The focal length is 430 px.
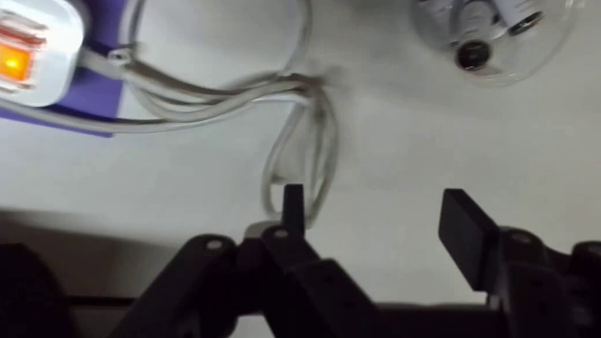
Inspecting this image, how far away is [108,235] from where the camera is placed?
1.258 ft

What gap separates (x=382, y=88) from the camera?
0.40 metres

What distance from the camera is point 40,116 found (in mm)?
307

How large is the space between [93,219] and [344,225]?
0.807ft

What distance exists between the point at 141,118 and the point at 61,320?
184 mm

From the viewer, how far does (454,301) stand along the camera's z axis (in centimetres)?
57.8

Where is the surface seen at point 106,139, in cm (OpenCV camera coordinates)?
(-15.7, -2.4, 34.4)

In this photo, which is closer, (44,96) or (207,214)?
(44,96)

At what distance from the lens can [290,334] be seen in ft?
0.35

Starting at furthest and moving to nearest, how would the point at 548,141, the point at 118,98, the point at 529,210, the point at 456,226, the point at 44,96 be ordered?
the point at 529,210, the point at 548,141, the point at 118,98, the point at 44,96, the point at 456,226

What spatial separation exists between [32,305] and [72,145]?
0.14 meters

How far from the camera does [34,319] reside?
0.34 meters

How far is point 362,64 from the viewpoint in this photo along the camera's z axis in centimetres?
37.9

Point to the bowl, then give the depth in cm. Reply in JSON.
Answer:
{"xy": [562, 39], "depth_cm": 42.5}

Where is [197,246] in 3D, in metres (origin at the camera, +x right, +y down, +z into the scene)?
(-0.027, 0.021, 0.114)

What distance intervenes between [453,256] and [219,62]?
0.25 m

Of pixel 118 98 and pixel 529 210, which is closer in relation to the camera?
pixel 118 98

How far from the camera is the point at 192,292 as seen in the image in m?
0.10
